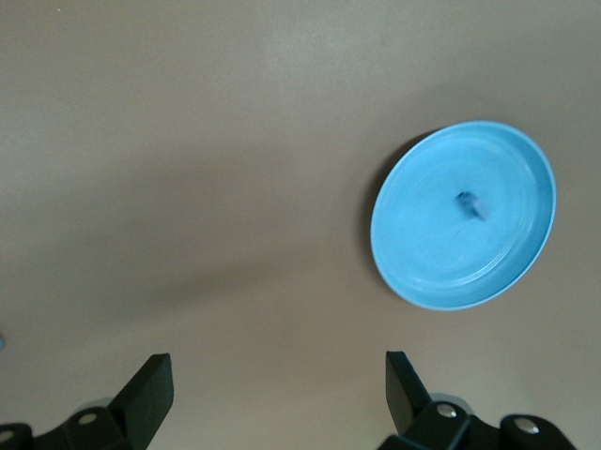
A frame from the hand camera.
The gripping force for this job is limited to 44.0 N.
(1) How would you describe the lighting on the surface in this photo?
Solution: The lighting is fairly dim and soft, with shadows falling across the surface.
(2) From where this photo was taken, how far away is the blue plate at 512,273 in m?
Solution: about 0.393 meters
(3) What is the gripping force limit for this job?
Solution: The gripping force limit is 44.0 N.
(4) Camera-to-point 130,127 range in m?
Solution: about 0.316 meters
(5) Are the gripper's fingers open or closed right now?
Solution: The gripper is open, with a wide gap between its two black fingers.
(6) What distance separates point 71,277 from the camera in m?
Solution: about 0.349 meters
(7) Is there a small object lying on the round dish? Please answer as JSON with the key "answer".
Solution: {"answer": "yes"}
